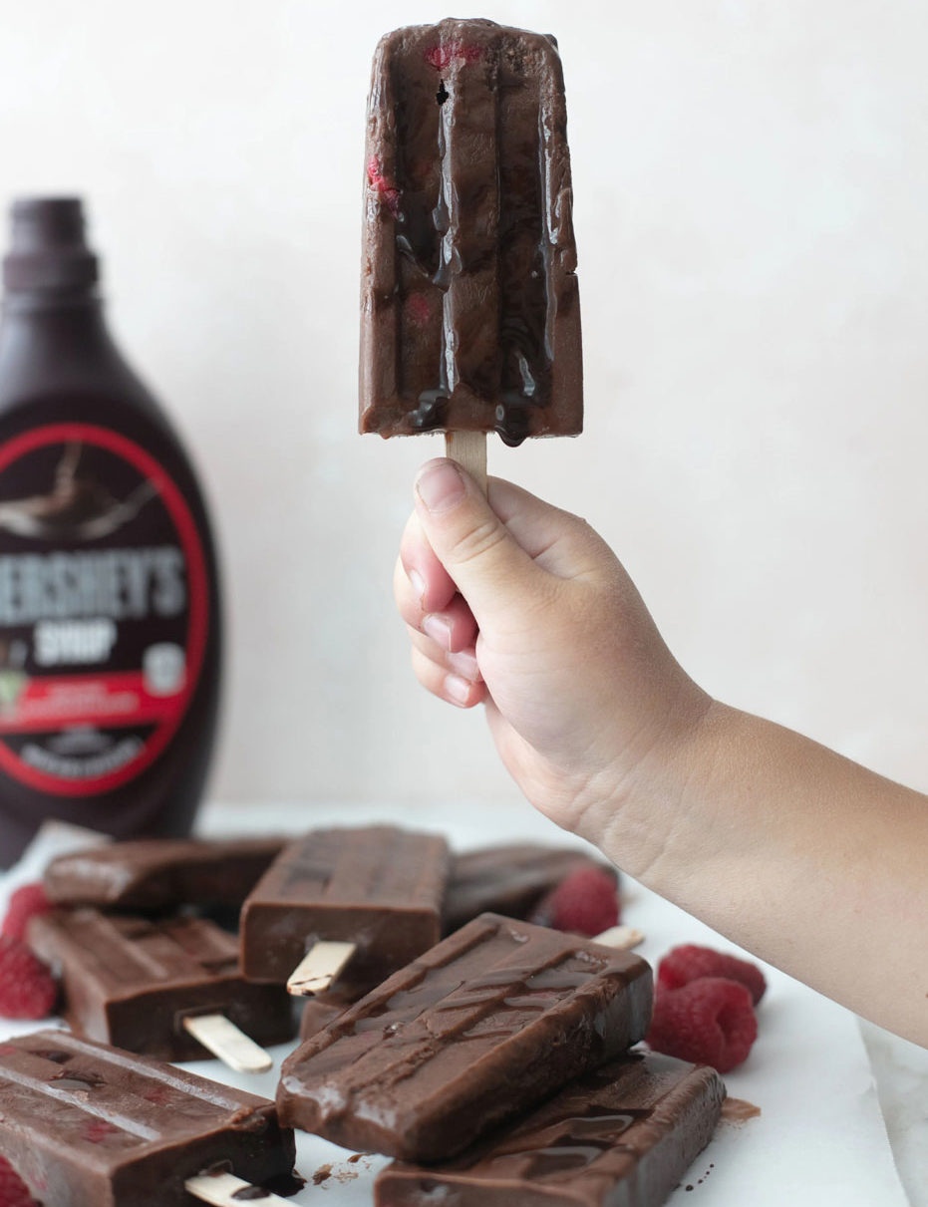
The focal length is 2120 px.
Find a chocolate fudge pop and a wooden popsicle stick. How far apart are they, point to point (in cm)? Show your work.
Chocolate fudge pop: pixel (468, 238), depth ≈ 46.7 cm
Wooden popsicle stick: pixel (228, 1043), depth ≈ 50.4 cm
Offset across the image ≈ 19.4 cm
Depth offset = 50.4 - 46.7 = 3.7 cm
Straight-line distance = sqrt(offset across the image^2 + depth offset^2) = sqrt(19.4^2 + 3.7^2) = 19.7 cm
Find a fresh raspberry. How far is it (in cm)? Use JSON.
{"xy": [705, 1023], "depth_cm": 49.9}
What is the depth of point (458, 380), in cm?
47.0
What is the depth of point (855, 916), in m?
0.460
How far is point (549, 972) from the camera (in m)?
0.477
